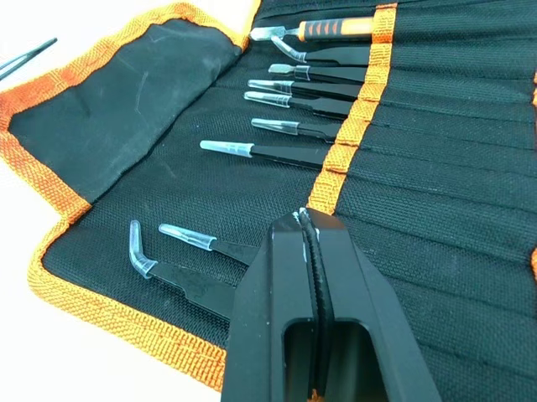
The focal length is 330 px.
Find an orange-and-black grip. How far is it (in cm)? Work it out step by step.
Pixel: (341, 28)
Opposite edges: (298, 31), (372, 27)
Size in the image = sqrt((372 - 298)^2 + (31 - 27)^2) = 74 px
Actual size ≈ 3.9 cm
Distance from the camera = focal length * actual size / size in the image = 330 * 3.9 / 74 = 17.4 cm
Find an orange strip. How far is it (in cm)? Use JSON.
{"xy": [323, 196], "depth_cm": 11.2}
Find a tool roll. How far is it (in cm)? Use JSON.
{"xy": [428, 172], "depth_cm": 11.1}
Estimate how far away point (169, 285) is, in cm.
10.4
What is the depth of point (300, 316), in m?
0.058
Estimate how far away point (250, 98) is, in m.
0.160
